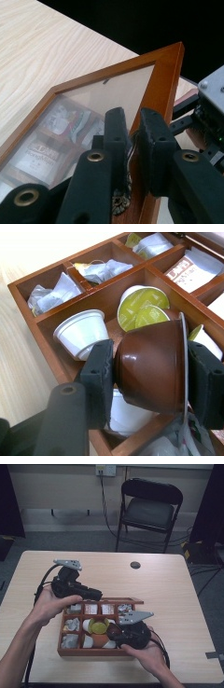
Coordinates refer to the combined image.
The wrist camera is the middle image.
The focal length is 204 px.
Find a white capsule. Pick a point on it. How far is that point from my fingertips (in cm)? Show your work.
Where the fingertips would meet: pixel (145, 355), depth ≈ 11.2 cm
White capsule: pixel (82, 332), depth ≈ 17.5 cm
Forward = object depth − fingertip depth = 17.5 − 11.2 = 6.3 cm
Right of the fingertips ≈ -4.9 cm
Down from the fingertips ≈ -1.6 cm
Total distance = √(forward² + right² + down²) = √(6.3² + (-4.9)² + (-1.6)²) = 8.1 cm
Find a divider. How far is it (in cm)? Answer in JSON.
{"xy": [167, 281], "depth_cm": 19.3}
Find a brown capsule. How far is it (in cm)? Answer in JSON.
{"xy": [151, 365], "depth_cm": 8.2}
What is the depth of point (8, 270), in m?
0.301
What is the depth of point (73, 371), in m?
0.200
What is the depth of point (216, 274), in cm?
20.1
